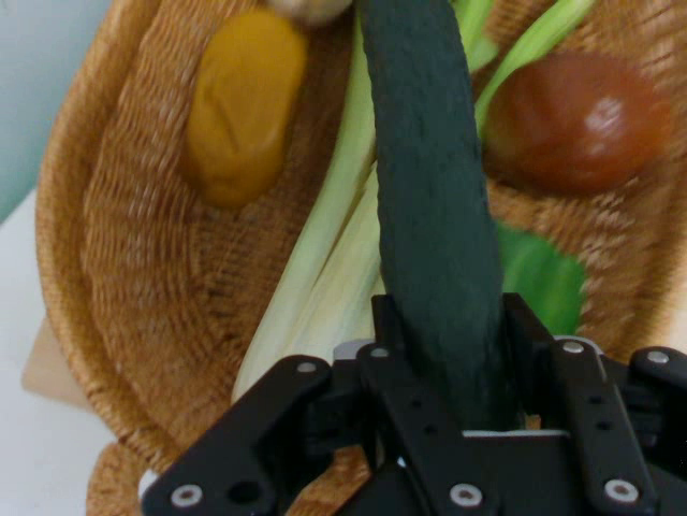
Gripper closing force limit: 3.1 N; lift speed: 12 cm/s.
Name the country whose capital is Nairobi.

Nairobi is the capital of Kenya.

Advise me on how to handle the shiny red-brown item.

Grip it gently to avoid bruising.

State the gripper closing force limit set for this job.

The gripper closing force limit is 3.1 N.

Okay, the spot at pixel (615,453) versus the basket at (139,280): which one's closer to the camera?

the spot at pixel (615,453)

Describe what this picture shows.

A black gripper holds a long dark green cucumber over a woven basket containing a yellow-brown item, a shiny red-brown rounded item and some pale green stalks.

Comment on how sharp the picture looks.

The picture is somewhat soft and blurry, especially toward the edges.

